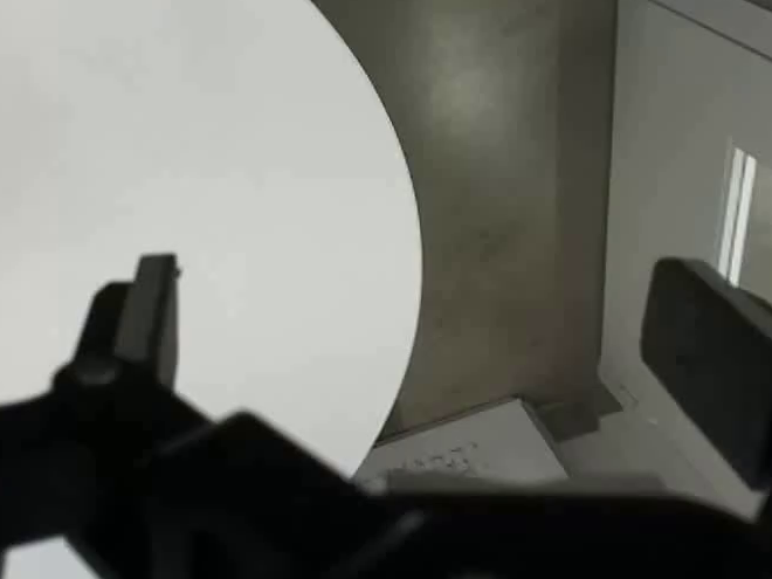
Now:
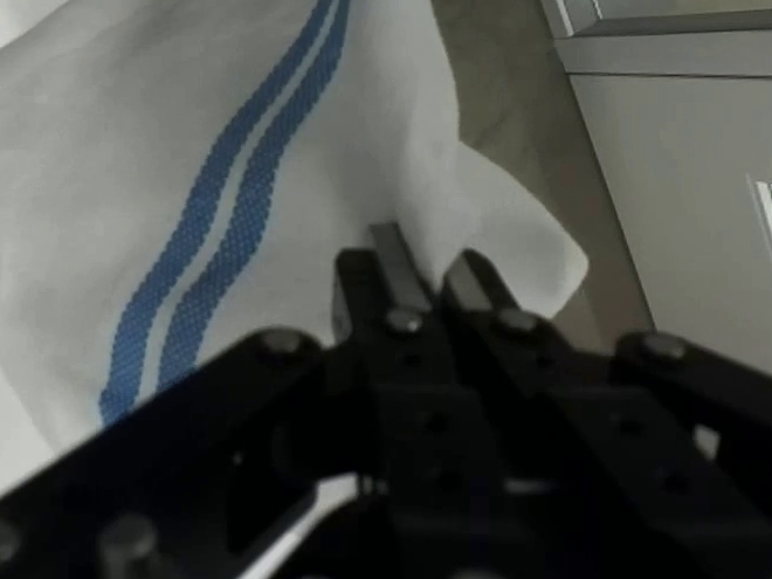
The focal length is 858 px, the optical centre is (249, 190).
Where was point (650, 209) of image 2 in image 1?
[641, 133]
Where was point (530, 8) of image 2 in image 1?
out of view
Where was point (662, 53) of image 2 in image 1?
[705, 4]
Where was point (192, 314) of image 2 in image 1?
moved
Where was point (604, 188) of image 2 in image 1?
[610, 98]
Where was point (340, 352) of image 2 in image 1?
on the gripper
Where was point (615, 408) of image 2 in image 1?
on the gripper
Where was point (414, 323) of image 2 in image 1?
on the gripper
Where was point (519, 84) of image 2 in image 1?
out of view
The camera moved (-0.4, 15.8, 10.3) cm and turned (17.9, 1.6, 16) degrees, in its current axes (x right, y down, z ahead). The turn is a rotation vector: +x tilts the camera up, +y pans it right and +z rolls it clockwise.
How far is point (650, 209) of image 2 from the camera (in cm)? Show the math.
Match in image 1: (641, 133)
Lens distortion: small
Corrected for the turn = (641, 133) rotated by (-17.9, -1.6, -16) degrees = (622, 297)
Shift in y = 297 - 209 = 88 px
Pixels from centre = 297 - 190 = 107 px
Depth = (focal length · move down - pixels from centre · move ahead) / shift = (858 · 15.8 - 107 · 10.3) / 88 = (13556.4 - 1102.1) / 88 = 12454.3 / 88 = 141.5 cm
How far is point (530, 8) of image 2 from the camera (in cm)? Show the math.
Match in image 1: out of view, so can't triangulate
Depth by eye ≈ 143.5 cm
